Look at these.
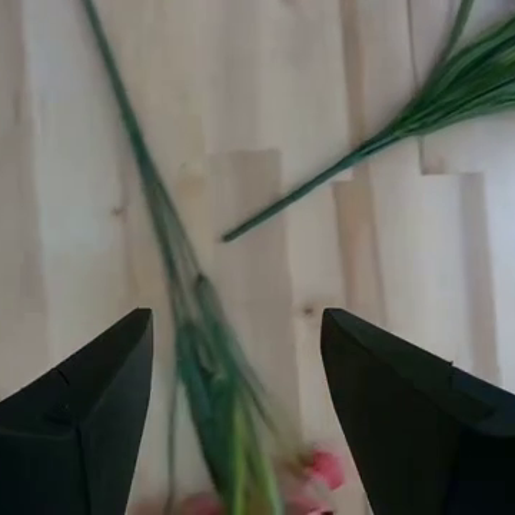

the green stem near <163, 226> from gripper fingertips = 15.2 cm.
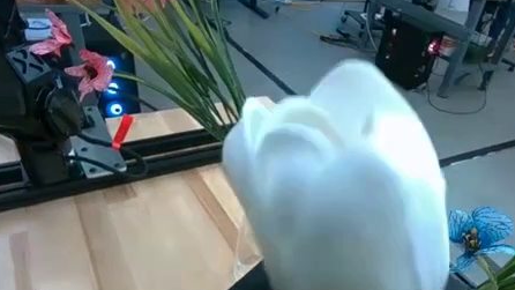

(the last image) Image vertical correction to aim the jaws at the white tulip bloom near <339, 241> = Up.
